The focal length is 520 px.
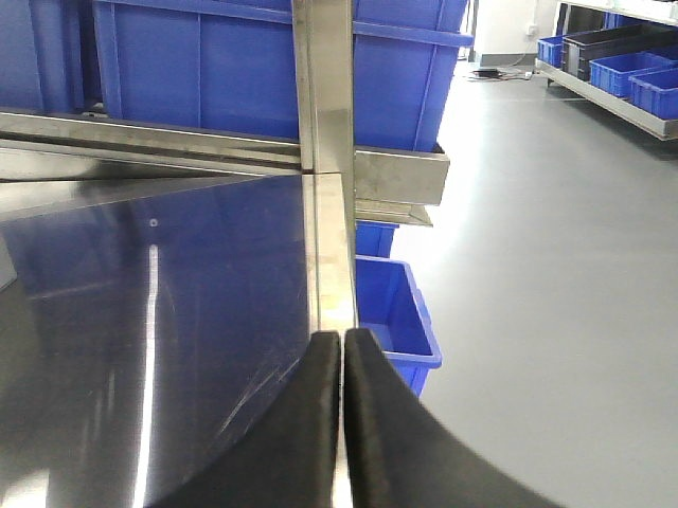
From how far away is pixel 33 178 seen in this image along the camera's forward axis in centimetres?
64.6

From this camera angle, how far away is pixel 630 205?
236.7cm

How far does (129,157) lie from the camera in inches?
25.61

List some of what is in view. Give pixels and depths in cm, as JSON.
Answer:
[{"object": "small crate", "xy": [394, 307], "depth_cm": 125.1}]

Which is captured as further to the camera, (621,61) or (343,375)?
(621,61)

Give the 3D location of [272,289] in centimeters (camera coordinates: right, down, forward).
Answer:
(-5.3, 4.2, 42.3)

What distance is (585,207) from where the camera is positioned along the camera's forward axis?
2351 mm

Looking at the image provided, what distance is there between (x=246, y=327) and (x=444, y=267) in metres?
1.610

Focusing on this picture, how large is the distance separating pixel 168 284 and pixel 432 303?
1384 millimetres

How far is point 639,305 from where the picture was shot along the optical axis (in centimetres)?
170.9

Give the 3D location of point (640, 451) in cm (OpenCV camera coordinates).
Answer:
(69.0, 49.1, 121.4)

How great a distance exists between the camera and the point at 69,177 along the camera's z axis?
646 millimetres

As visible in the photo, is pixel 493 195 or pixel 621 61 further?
pixel 621 61

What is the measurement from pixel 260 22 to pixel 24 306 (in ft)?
1.388

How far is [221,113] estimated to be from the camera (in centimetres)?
70.4

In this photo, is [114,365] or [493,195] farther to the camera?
[493,195]

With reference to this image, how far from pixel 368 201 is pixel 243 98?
0.716ft

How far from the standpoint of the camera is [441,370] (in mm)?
1446
